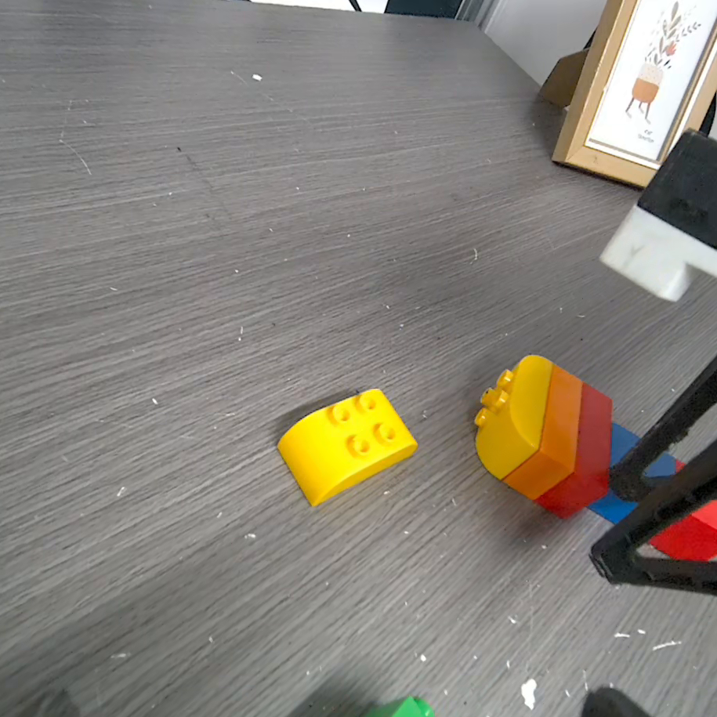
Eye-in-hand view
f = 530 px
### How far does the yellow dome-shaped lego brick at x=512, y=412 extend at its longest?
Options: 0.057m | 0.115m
0.057m

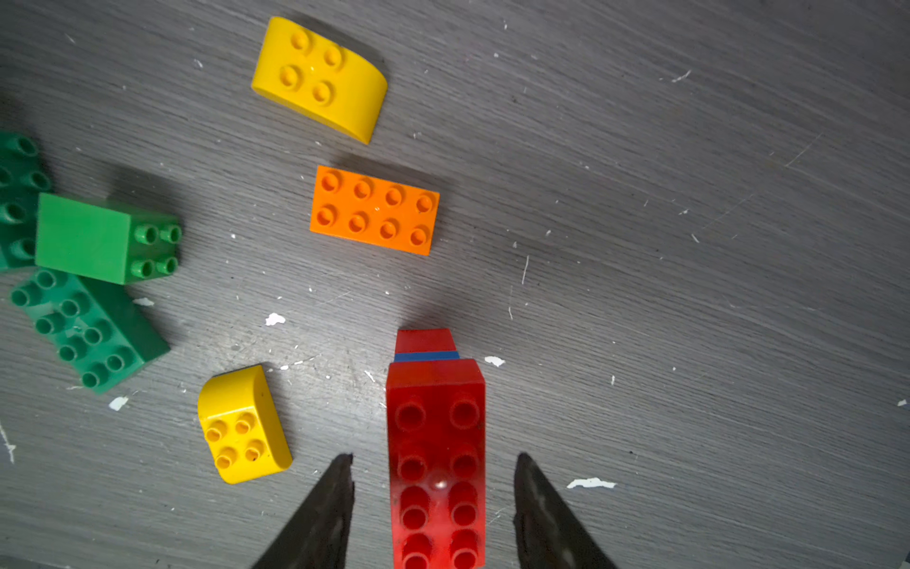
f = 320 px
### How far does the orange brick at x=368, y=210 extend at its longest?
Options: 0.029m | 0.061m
0.061m

